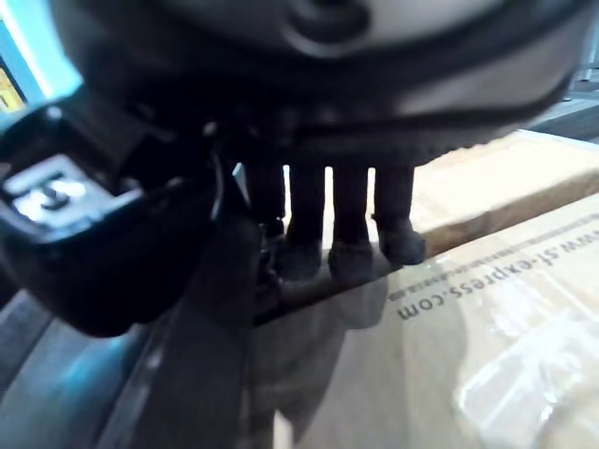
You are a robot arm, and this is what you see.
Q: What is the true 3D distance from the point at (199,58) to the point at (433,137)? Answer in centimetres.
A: ~4.8 cm
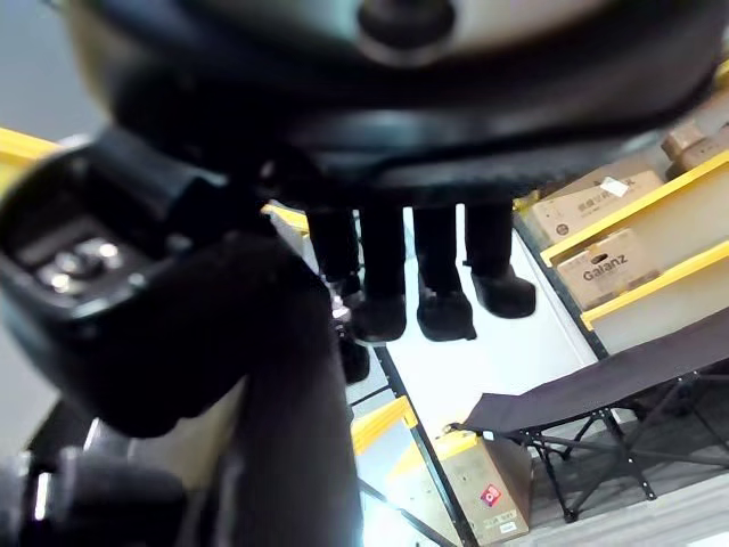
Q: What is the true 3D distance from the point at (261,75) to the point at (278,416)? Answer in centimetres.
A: ~5.1 cm
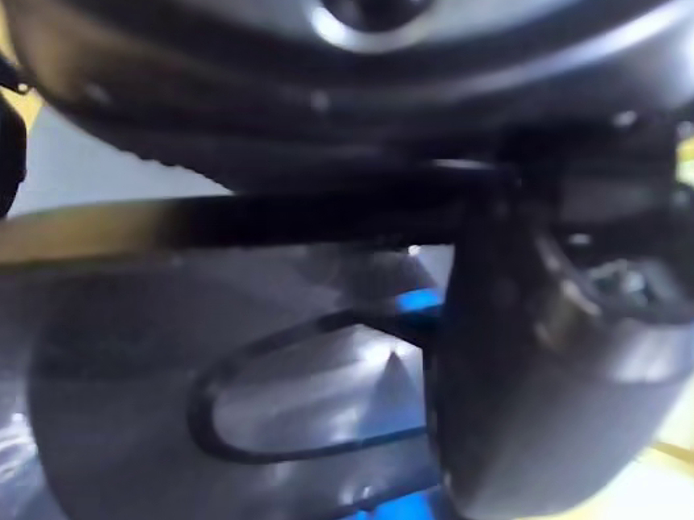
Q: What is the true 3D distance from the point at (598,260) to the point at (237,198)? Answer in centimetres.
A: ~7.0 cm
